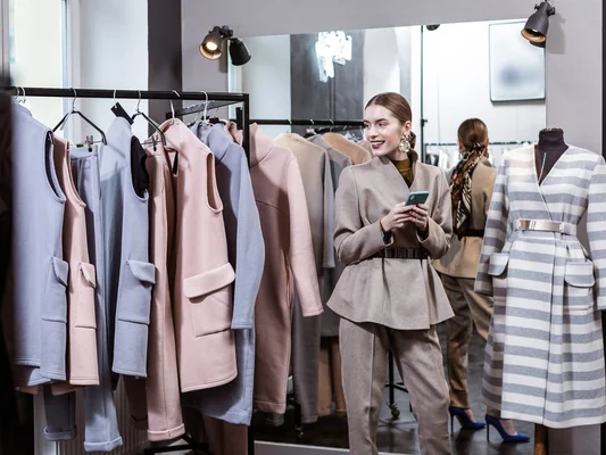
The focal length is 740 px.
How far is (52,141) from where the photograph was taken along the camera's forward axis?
213 centimetres

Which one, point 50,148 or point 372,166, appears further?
point 372,166

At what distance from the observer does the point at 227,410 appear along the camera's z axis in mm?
2525

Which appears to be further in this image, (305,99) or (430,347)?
(305,99)

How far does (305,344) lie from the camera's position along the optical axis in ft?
11.1

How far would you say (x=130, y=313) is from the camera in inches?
88.2

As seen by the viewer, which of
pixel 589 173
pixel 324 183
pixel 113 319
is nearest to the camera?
pixel 113 319

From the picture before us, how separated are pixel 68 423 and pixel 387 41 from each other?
2.13 meters

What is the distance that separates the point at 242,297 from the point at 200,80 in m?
1.73

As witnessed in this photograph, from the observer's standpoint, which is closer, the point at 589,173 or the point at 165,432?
the point at 165,432

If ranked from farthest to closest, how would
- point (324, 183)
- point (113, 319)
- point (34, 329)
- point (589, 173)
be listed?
point (324, 183), point (589, 173), point (113, 319), point (34, 329)

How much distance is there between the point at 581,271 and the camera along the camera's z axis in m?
2.76

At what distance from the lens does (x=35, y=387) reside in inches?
77.5

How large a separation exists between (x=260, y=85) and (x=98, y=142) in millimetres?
1188

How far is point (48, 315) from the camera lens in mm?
2050

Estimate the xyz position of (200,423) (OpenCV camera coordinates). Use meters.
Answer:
(-0.45, 0.87, 3.29)

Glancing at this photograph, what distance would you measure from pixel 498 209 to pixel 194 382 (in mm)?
1411

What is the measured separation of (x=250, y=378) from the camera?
251cm

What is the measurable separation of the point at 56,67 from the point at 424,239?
203cm

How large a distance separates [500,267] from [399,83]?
0.96 metres

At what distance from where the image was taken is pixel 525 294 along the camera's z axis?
2.82m

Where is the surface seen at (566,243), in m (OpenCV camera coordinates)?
(0.99, 0.06, 2.80)

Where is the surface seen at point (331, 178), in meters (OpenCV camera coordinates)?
(0.13, -0.23, 3.39)
